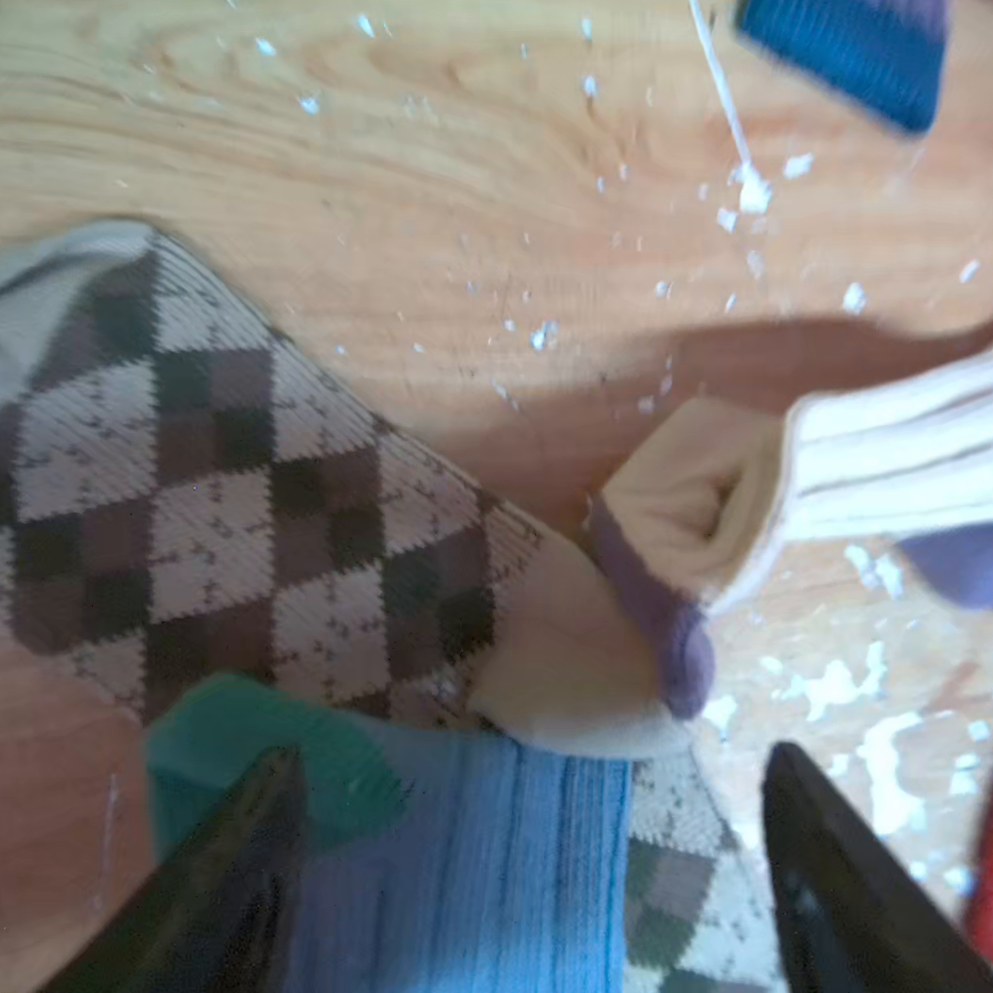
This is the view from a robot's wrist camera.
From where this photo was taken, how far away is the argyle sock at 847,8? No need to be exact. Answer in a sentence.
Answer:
The distance between the lens and the argyle sock at 847,8 is 9 in.
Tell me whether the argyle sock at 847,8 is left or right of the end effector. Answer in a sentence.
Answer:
The argyle sock at 847,8 is positioned to the gripper's right.
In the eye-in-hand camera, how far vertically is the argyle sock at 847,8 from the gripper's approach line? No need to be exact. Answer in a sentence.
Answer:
Seen from the wrist camera, the argyle sock at 847,8 sits off the gripper axis vertically, at 4 in up.
